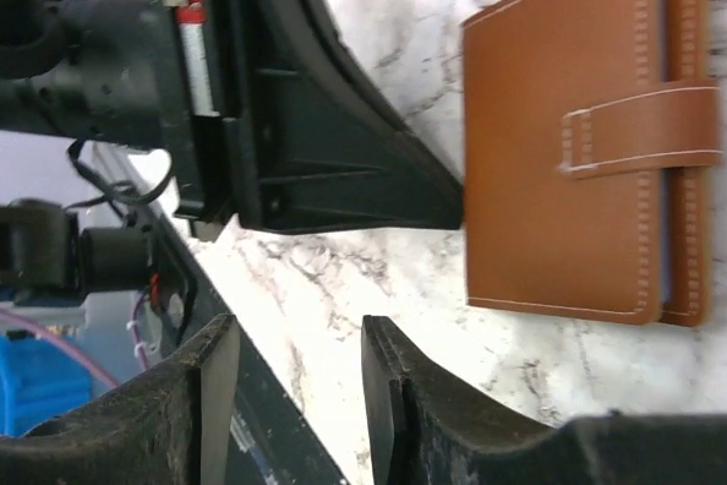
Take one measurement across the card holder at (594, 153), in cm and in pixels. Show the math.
Actual size ≈ 7.6 cm
Edges: (465, 145), (719, 142)
Size in the image = √((719 − 465)² + (145 − 142)²) = 254 px
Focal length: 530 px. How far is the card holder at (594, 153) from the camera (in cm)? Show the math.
Distance from the camera = focal length × actual size / size in the image = 530 × 7.6 / 254 = 15.9 cm
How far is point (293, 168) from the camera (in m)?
0.197
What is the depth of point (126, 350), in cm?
62.2
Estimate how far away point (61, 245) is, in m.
0.445
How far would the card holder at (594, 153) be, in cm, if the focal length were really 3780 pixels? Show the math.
Distance from the camera = focal length × actual size / size in the image = 3780 × 7.6 / 254 = 113.1 cm
